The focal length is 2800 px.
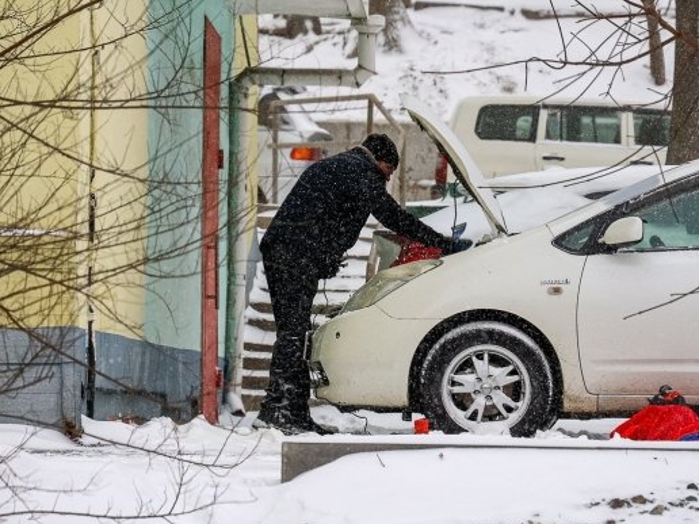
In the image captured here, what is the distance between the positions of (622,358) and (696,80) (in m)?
3.53

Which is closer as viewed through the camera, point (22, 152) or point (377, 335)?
point (22, 152)

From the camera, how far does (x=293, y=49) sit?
55.6 m

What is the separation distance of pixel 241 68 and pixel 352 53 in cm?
2991

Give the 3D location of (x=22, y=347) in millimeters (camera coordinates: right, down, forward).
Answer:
(-1351, 352, 11586)

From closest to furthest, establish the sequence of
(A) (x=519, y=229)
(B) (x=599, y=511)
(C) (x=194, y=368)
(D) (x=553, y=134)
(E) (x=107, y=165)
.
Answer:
(B) (x=599, y=511) → (E) (x=107, y=165) → (A) (x=519, y=229) → (C) (x=194, y=368) → (D) (x=553, y=134)

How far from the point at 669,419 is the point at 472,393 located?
1.81m

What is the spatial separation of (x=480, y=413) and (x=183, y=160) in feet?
14.0

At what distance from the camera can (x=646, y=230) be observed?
614 inches

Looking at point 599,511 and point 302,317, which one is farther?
point 302,317

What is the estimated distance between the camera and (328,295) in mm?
26362

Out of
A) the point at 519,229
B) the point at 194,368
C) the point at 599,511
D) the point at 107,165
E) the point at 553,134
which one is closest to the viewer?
the point at 599,511

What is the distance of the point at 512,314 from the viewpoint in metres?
15.4

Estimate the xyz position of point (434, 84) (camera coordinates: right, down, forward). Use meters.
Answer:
(1.58, -3.32, 52.45)

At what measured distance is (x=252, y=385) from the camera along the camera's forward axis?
24571mm

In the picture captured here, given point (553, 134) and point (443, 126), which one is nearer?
point (443, 126)

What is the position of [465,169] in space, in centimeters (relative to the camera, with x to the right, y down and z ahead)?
(68, -54, 1648)

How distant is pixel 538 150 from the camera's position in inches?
1430

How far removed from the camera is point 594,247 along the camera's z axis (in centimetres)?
1548

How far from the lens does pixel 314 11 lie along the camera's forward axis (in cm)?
2360

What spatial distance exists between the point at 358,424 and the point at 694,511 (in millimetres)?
7139

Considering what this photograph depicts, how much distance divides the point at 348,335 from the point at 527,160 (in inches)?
809

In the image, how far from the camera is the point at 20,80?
1400 cm
